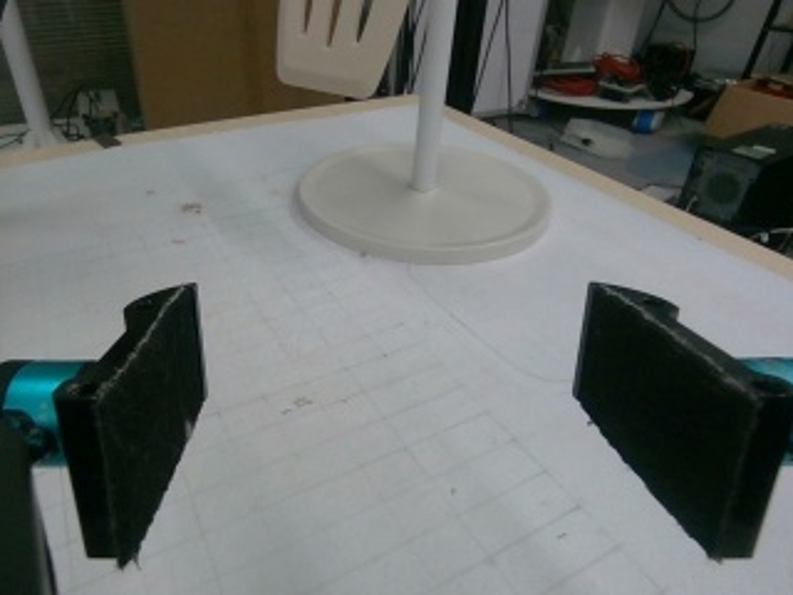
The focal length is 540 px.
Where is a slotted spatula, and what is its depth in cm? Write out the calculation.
Pixel: (335, 38)
Edges: (278, 49), (390, 49)
Size in the image = 390 - 278 = 112 px
Physical size: about 5.8 cm
Depth = focal length * physical size / size in the image = 540 * 5.8 / 112 = 28.0 cm
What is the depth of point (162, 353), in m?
0.084
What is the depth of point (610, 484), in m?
0.229
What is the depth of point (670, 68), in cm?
307.7
